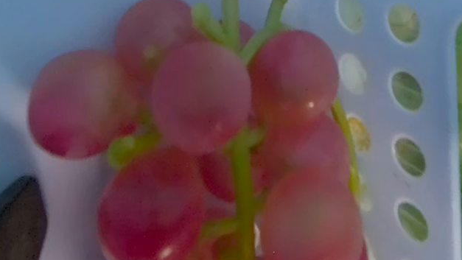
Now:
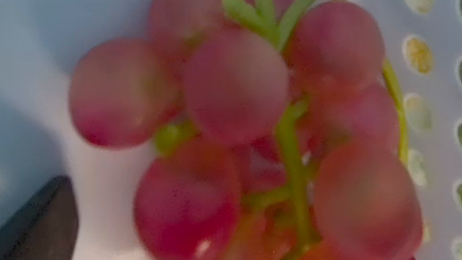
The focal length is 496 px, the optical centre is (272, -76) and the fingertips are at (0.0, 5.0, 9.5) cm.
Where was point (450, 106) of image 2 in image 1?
[389, 185]
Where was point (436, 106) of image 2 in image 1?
[376, 185]
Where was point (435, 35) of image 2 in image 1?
[370, 114]
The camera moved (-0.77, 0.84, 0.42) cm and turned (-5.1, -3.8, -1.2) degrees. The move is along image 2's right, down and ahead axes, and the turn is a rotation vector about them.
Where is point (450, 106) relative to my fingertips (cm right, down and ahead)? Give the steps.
Match in image 1: (389, 185)
Lens distortion: small
With the camera's turn undone = (389, 185) rotated by (5.1, 3.8, 1.2) degrees = (414, 138)
Disparity in x = 414 - 450 = -36 px
Pixels from centre = 414 - 272 = 142 px
Depth = (focal length · move right - pixels from centre · move ahead) / disparity = (496 · (-0.77) - 142 · 0.42) / (-36) = (-381.92 - 59.64) / (-36) = -441.56 / (-36) = 12.3 cm
Right of the camera ≈ 4.4 cm
Down from the camera ≈ 4.2 cm
Offset = (right, down, depth) - fingertips = (4.4, 4.2, 12.3) - (0.0, 5.0, 9.5) = (4.4, -0.8, 2.8) cm
Between the fingers? no
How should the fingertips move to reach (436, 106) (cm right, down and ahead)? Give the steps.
Match in image 1: (376, 185)
Lens distortion: small
With the camera's turn undone = (376, 185) rotated by (5.1, 3.8, 1.2) degrees = (401, 137)
Disparity in x = 401 - 436 = -35 px
Pixels from centre = 401 - 272 = 129 px
Depth = (focal length · move right - pixels from centre · move ahead) / disparity = (496 · (-0.77) - 129 · 0.42) / (-35) = (-381.92 - 54.18) / (-35) = -436.1 / (-35) = 12.5 cm
Right of the camera ≈ 4.1 cm
Down from the camera ≈ 4.3 cm
Offset = (right, down, depth) - fingertips = (4.1, 4.3, 12.5) - (0.0, 5.0, 9.5) = (4.1, -0.7, 3.0) cm
Between the fingers? no
